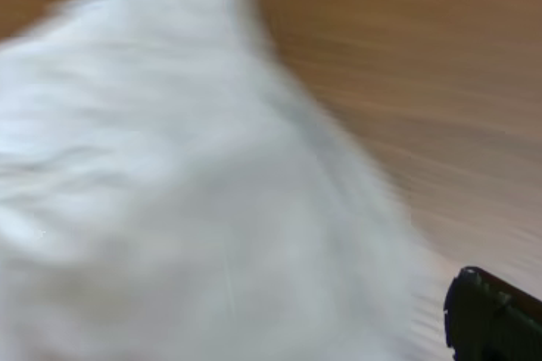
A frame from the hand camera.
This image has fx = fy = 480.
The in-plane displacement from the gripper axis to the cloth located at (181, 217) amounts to 1 in to the left and 5 in down.
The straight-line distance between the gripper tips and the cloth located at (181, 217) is 9 in.
